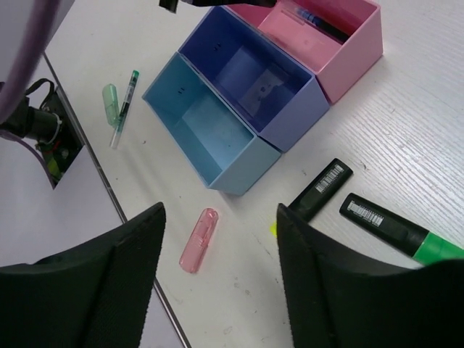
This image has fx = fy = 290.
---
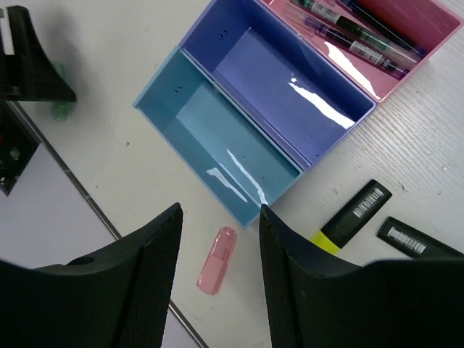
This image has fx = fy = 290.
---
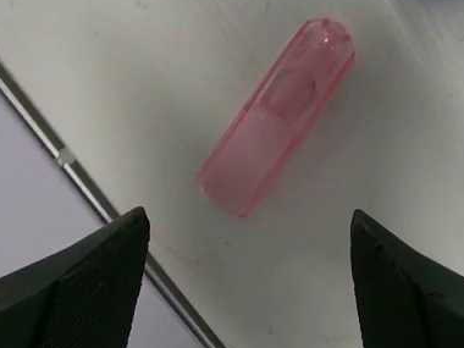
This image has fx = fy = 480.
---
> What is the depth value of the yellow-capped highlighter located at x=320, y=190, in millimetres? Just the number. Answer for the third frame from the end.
290
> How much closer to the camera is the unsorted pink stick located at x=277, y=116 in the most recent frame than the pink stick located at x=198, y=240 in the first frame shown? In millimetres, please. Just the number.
183
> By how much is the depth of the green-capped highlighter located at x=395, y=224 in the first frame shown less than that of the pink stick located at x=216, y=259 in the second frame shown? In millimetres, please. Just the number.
85
